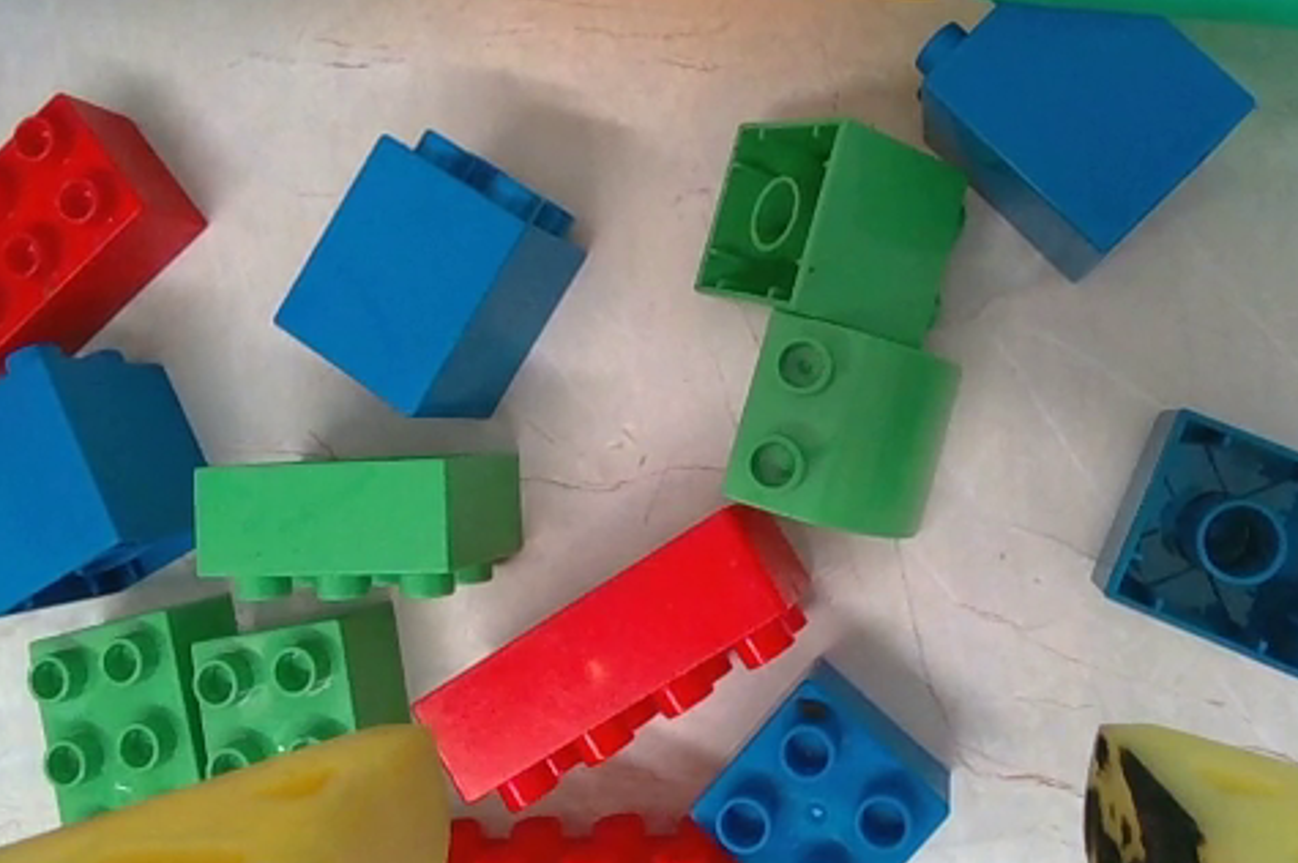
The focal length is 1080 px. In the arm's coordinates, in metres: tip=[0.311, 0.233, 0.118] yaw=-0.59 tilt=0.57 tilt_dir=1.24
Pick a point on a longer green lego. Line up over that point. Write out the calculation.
Longer green lego: at (422, 525)
Spot straight below the gripper: (853, 619)
Error right in the image ≈ -0.069 m
Error up in the image ≈ 0.018 m
Image right, in the arm's axes = (cos(yaw), sin(yaw)) = (cos(-0.59), sin(-0.59)) = (0.831, -0.556)
Image up, in the arm's axes = (-sin(yaw), cos(yaw)) = (0.556, 0.831)
Move = error right × image right + error up × image up = -0.069 × (0.831, -0.556) + 0.018 × (0.556, 0.831) = (-0.047, 0.053) m
Target = tip + move = (0.311, 0.233) + (-0.047, 0.053) = (0.264, 0.286) m
Length of the move = √((-0.047)² + 0.053²) = 0.071 m
Already lined up (within 0.02 m)? 0.071 ≥ 0.02, so no
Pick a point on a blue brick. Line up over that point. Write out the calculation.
Blue brick: at (829, 798)
Spot straight below the gripper: (853, 619)
Error right in the image ≈ -0.002 m
Error up in the image ≈ -0.027 m
Image right, in the arm's axes = (cos(yaw), sin(yaw)) = (cos(-0.59), sin(-0.59)) = (0.831, -0.556)
Image up, in the arm's axes = (-sin(yaw), cos(yaw)) = (0.556, 0.831)
Move = error right × image right + error up × image up = -0.002 × (0.831, -0.556) + (-0.027) × (0.556, 0.831) = (-0.017, -0.021) m
Target = tip + move = (0.311, 0.233) + (-0.017, -0.021) = (0.294, 0.212) m
Length of the move = √((-0.017)² + (-0.021)²) = 0.027 m
Already lined up (within 0.02 m)? 0.027 ≥ 0.02, so no
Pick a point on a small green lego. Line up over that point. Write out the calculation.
Small green lego: at (277, 689)
Spot straight below the gripper: (853, 619)
Error right in the image ≈ -0.102 m
Error up in the image ≈ -0.012 m
Image right, in the arm's axes = (cos(yaw), sin(yaw)) = (cos(-0.59), sin(-0.59)) = (0.831, -0.556)
Image up, in the arm's axes = (-sin(yaw), cos(yaw)) = (0.556, 0.831)
Move = error right × image right + error up × image up = -0.102 × (0.831, -0.556) + (-0.012) × (0.556, 0.831) = (-0.091, 0.047) m
Target = tip + move = (0.311, 0.233) + (-0.091, 0.047) = (0.220, 0.280) m
Length of the move = √((-0.091)² + 0.047²) = 0.102 m
Already lined up (within 0.02 m)? 0.102 ≥ 0.02, so no
